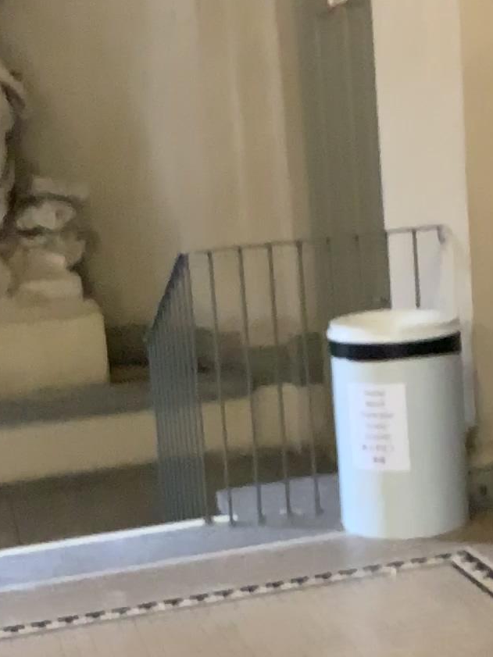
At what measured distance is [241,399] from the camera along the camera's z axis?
4.54 m

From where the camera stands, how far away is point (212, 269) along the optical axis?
4.44 m

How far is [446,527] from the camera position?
4.19 metres

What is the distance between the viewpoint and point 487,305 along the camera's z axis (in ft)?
14.3

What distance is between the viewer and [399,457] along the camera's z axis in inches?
163

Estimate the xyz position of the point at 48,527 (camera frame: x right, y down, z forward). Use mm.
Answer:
(-770, 774, 4837)

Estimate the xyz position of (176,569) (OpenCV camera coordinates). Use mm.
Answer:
(-225, 775, 4011)

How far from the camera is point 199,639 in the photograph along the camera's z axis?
3.49 m

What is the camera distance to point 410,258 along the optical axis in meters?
4.47

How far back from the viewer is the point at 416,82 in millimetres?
4446

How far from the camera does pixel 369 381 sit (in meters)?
4.12
